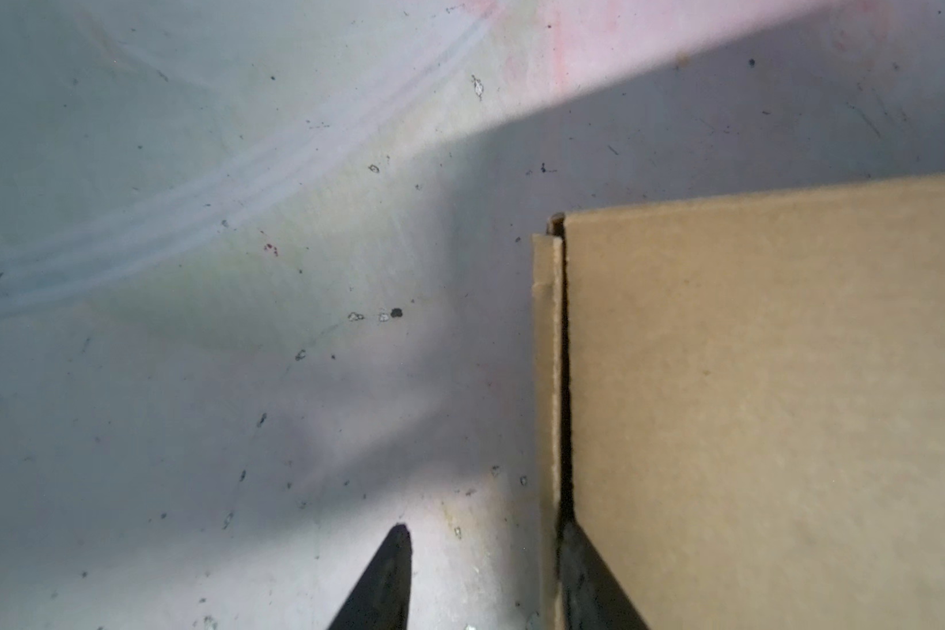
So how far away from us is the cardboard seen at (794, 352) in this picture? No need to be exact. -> 98 millimeters.
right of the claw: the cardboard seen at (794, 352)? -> Yes.
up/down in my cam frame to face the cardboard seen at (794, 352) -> Up.
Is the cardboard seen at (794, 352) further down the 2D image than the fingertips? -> No.
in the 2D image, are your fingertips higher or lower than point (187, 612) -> Higher.
